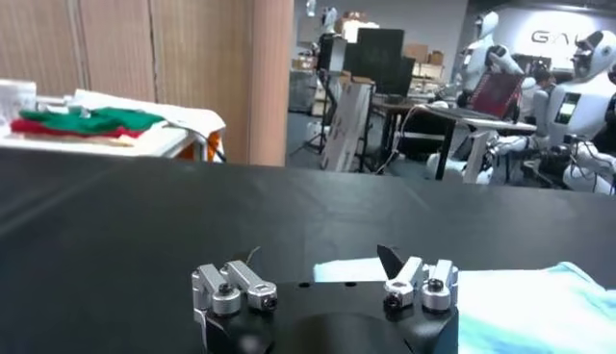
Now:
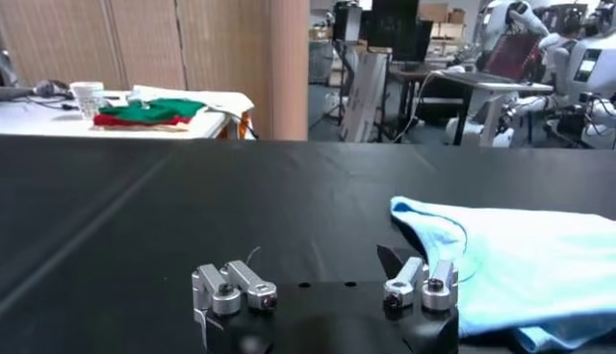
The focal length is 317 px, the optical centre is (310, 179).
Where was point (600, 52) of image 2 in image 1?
[579, 96]
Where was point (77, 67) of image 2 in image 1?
[35, 74]
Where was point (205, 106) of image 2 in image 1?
[164, 120]
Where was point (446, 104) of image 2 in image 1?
[426, 139]
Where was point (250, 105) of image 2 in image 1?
[222, 125]
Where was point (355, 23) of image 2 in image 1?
[340, 54]
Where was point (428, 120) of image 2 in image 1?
[409, 154]
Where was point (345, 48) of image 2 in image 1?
[328, 78]
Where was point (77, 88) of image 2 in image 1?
[0, 86]
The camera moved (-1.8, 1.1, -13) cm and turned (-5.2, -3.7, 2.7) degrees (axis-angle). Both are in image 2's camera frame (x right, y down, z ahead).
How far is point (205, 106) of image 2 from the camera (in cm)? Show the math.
In image 1: (164, 120)
Lens distortion: small
With the camera's turn undone = (164, 120) rotated by (5.2, 3.7, -2.7) degrees = (182, 98)
Shift in x = 182 - 205 = -23 px
Pixels from centre = 182 - 310 = -128 px
Depth = (focal length · move right - pixels from centre · move ahead) / shift = (317 · (-1.8) - (-128) · (-13)) / (-23) = (-570.6 - 1664) / (-23) = -2234.6 / (-23) = 97.2 cm
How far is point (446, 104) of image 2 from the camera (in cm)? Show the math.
In image 1: (426, 139)
Lens distortion: small
With the camera's turn undone = (426, 139) rotated by (5.2, 3.7, -2.7) degrees = (449, 102)
Shift in x = 449 - 446 = 3 px, too small to triangulate
Estimated depth ≈ 378.1 cm
